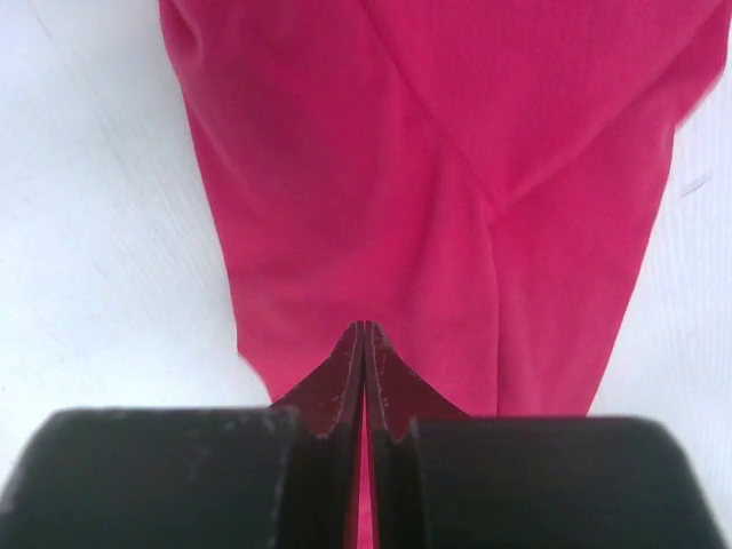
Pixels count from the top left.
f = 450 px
**Question:** Camera distance of the point at <157, 187>?
**Answer:** about 19.4 cm

**Question:** I need to know: is the point at <252, 23> nearer the camera than the point at <317, 187> is?
**Answer:** yes

**Question:** Which one is closer to the lens, the point at <191, 53> or the point at <153, 233>, in this image?
**Answer:** the point at <191, 53>

**Question:** What's the depth to the red cloth located at <458, 172>?
**Answer:** about 18.0 cm

**Question:** Tell me how far into the scene the point at <412, 68> sits, measured from the camera.
**Answer:** about 16.1 cm

